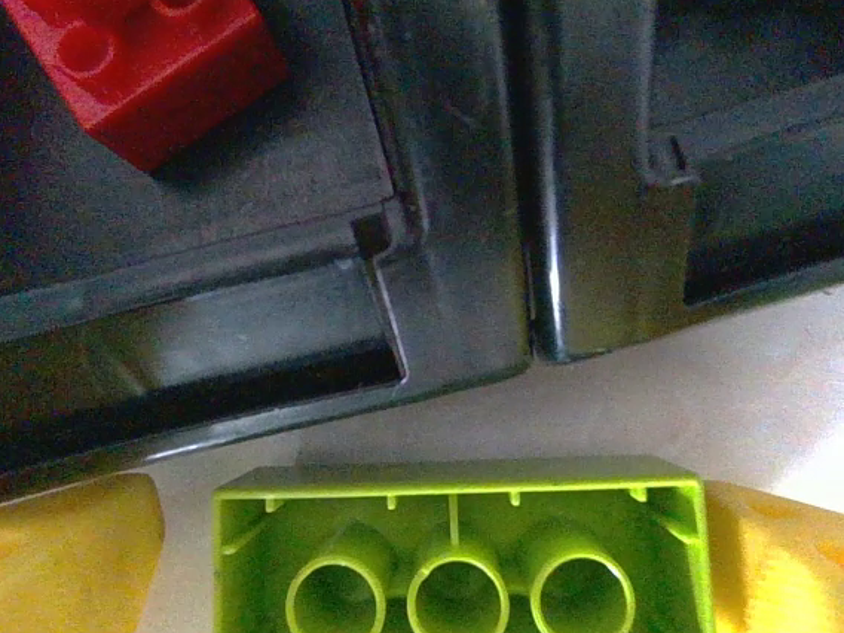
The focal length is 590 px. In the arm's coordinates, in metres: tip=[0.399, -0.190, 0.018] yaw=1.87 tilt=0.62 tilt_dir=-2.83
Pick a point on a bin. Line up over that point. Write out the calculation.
Bin: pixel (453, 156)
Where the gripper would land: (417, 507)
Error right in the image ≈ 0.003 m
Error up in the image ≈ 0.038 m
Image right, in the arm's axes = (cos(yaw), sin(yaw)) = (cos(1.87), sin(1.87)) = (-0.295, 0.956)
Image up, in the arm's axes = (-sin(yaw), cos(yaw)) = (-0.956, -0.295)
Move = error right × image right + error up × image up = 0.003 × (-0.295, 0.956) + 0.038 × (-0.956, -0.295) = (-0.037, -0.008) m
New position = tip + move = (0.399, -0.190) + (-0.037, -0.008) = (0.362, -0.198) m
Distance to move = √((-0.037)² + (-0.008)²) = 0.038 m
Lined up before moving (within 0.02 m)? 0.038 ≥ 0.02, so no
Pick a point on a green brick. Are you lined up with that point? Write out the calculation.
Green brick: pixel (461, 556)
Where the gripper would land: (417, 507)
Error right in the image ≈ 0.005 m
Error up in the image ≈ -0.003 m
Image right, in the arm's axes = (cos(yaw), sin(yaw)) = (cos(1.87), sin(1.87)) = (-0.295, 0.956)
Image up, in the arm's axes = (-sin(yaw), cos(yaw)) = (-0.956, -0.295)
Move = error right × image right + error up × image up = 0.005 × (-0.295, 0.956) + (-0.003) × (-0.956, -0.295) = (0.001, 0.006) m
New position = tip + move = (0.399, -0.190) + (0.001, 0.006) = (0.400, -0.184) m
Distance to move = √(0.001² + 0.006²) = 0.006 m
Lined up (within 0.02 m)? 0.006 < 0.02, so yes
